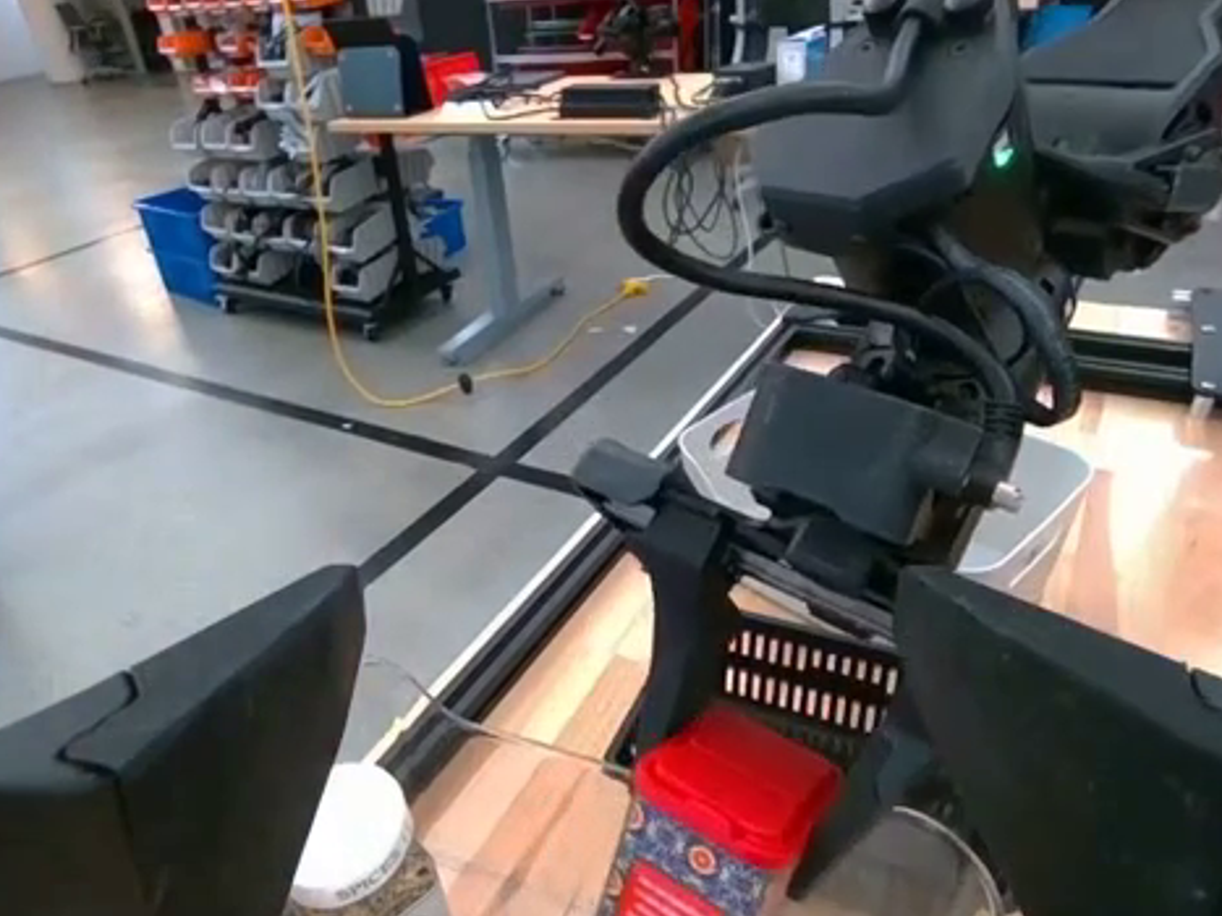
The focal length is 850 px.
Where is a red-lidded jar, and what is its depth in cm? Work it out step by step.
Location: (736, 786)
Edge pixels: (633, 798), (789, 878)
Size in pixels = √((789 - 633)² + (878 - 798)²) = 175 px
True size ≈ 4.6 cm
Depth = focal length · true size / size in pixels = 850 · 4.6 / 175 = 22.3 cm
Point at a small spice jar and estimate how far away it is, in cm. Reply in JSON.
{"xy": [370, 885], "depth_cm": 26.2}
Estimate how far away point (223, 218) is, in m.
3.200
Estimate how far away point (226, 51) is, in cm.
283.3
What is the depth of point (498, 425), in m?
2.471
